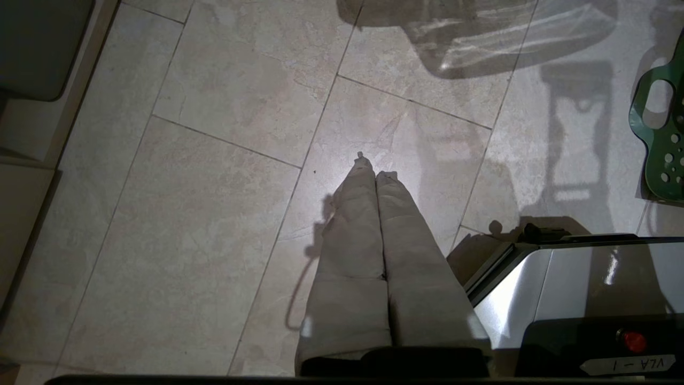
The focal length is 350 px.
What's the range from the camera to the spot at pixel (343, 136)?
The spot at pixel (343, 136) lies at roughly 28.1in from the camera.
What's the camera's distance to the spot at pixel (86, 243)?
Measured from the camera, the spot at pixel (86, 243) is 28.5in away.
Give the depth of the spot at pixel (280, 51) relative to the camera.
Along the camera's viewing axis, the spot at pixel (280, 51) is 28.5in out.
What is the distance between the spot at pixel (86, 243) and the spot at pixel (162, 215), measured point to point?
The spot at pixel (162, 215) lies at a distance from the spot at pixel (86, 243) of about 6.9in.
